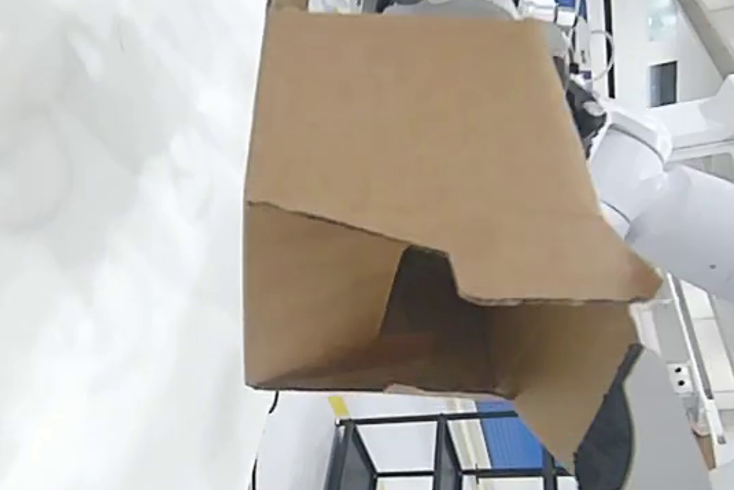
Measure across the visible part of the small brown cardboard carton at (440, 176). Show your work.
Actual span ≈ 7.9 cm
Edge pixels: (251, 130), (602, 217)
Span in the image = √((602 - 251)² + (217 - 130)²) = 362 px
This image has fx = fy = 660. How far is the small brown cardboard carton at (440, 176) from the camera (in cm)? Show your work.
Distance from the camera = focal length × actual span / span in the image = 660 × 7.9 / 362 = 14.4 cm
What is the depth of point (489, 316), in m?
0.201
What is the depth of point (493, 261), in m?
0.129
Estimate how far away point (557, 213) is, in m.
0.139
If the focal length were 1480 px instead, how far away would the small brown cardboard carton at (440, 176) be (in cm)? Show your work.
Distance from the camera = focal length × actual span / span in the image = 1480 × 7.9 / 362 = 32.3 cm
